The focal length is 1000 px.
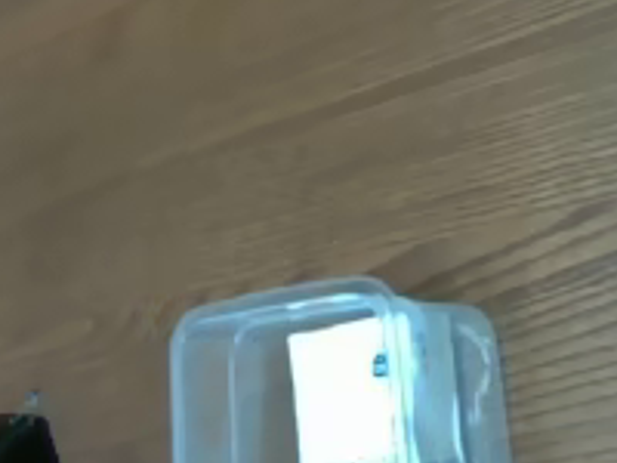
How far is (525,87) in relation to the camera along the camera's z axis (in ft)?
1.645

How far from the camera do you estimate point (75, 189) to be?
735 millimetres

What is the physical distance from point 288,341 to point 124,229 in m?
0.187

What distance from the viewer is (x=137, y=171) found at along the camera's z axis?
0.696m

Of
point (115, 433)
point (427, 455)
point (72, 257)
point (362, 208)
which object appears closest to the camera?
point (427, 455)

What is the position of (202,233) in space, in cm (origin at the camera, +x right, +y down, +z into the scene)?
(-6.2, -0.1, 65.0)

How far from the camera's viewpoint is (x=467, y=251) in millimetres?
519

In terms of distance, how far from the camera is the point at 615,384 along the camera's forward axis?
45.9 centimetres

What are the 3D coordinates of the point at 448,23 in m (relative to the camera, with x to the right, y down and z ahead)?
(0.076, -0.113, 0.537)

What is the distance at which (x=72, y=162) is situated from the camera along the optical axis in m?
0.741

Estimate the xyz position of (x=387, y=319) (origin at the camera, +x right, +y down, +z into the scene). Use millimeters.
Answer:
(38, 40, 469)

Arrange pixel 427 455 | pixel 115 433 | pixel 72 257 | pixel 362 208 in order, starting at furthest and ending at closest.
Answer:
pixel 72 257 → pixel 115 433 → pixel 362 208 → pixel 427 455

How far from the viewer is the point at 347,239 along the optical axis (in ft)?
1.879

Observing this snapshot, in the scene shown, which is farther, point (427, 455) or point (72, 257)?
point (72, 257)

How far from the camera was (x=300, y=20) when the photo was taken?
0.610 metres

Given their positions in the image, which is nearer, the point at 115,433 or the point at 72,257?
the point at 115,433

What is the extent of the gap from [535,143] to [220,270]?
0.226 metres

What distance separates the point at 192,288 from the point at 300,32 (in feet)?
0.560

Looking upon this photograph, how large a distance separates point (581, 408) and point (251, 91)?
28.7 cm

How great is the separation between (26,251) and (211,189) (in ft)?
0.598

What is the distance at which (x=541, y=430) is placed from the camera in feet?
1.587

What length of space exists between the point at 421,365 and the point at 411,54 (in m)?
0.180
